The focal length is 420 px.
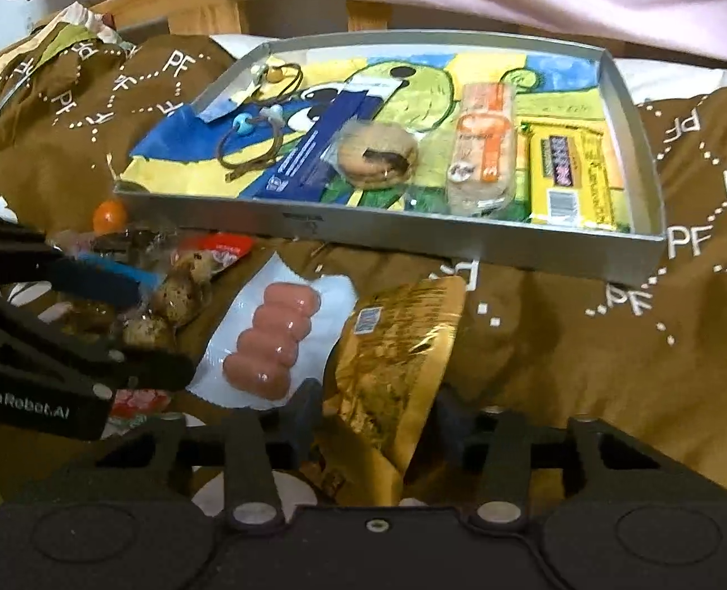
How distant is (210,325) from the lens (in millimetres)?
212

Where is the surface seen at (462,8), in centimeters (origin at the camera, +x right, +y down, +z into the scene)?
(9.3, -27.9, 32.8)

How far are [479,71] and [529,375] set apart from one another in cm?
28.7

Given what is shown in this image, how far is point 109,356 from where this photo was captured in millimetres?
128

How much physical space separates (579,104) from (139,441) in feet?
1.15

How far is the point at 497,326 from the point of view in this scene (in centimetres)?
18.9

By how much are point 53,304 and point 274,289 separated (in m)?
0.15

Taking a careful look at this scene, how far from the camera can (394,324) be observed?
15.4cm

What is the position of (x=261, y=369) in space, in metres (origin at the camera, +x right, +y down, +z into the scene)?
(-0.048, 0.035, 0.188)

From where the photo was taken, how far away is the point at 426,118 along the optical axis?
293mm

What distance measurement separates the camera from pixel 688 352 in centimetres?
15.2

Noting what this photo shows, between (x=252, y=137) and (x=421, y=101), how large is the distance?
14.1cm

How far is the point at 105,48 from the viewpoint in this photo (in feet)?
1.16

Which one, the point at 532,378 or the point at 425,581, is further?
the point at 532,378

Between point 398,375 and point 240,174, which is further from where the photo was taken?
point 240,174

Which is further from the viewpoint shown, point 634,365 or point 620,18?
point 620,18

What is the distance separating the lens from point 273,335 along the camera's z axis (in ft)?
0.66
